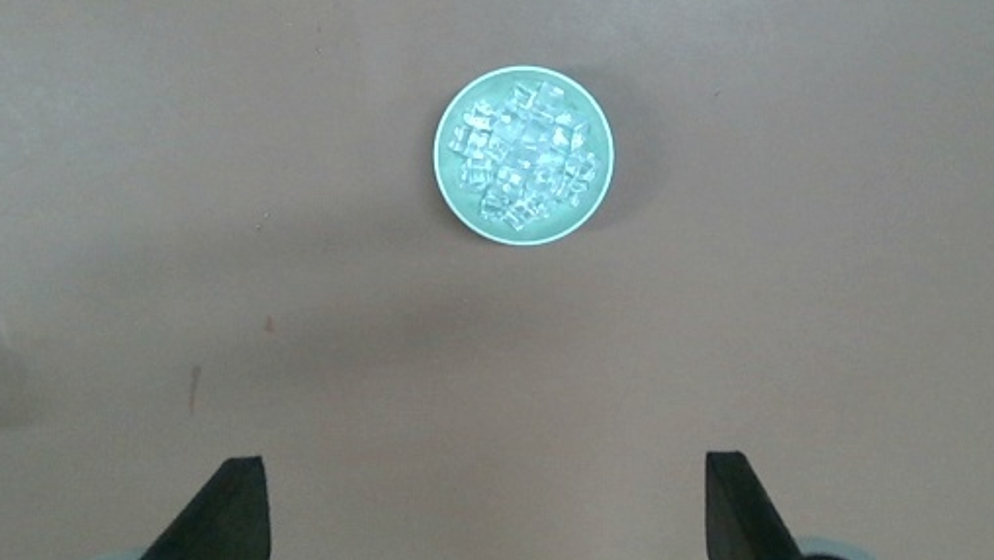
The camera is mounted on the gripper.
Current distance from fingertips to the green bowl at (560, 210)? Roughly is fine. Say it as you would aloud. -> four hundred thirty-two millimetres
